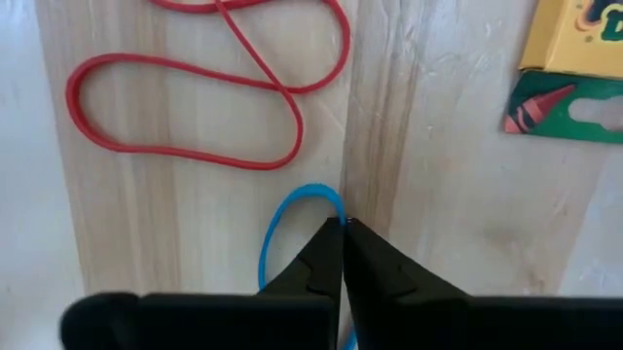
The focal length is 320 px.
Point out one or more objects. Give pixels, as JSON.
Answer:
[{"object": "red rubber band", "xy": [195, 107]}, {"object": "thin blue rubber band", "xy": [277, 238]}]

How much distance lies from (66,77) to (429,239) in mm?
126

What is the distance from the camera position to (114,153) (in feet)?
0.325

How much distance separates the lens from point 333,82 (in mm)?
94

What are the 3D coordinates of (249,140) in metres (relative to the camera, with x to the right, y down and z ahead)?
(-0.019, -0.011, 0.099)

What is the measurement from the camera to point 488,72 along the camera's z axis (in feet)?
0.309

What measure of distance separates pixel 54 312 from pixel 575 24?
0.191 metres

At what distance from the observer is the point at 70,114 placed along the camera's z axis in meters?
0.093

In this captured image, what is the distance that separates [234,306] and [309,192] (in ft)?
0.233

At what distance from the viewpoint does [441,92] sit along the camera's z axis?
0.314ft

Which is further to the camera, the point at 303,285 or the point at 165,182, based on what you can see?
the point at 165,182

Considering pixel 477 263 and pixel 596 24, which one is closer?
pixel 596 24

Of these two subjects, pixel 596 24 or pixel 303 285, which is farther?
pixel 596 24

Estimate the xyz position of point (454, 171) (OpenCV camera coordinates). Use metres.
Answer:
(0.047, -0.001, 0.104)

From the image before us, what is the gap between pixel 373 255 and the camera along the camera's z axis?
7.5cm

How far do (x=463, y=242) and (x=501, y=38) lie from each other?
0.067 metres

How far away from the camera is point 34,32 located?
0.088 meters

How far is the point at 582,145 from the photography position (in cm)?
10.2
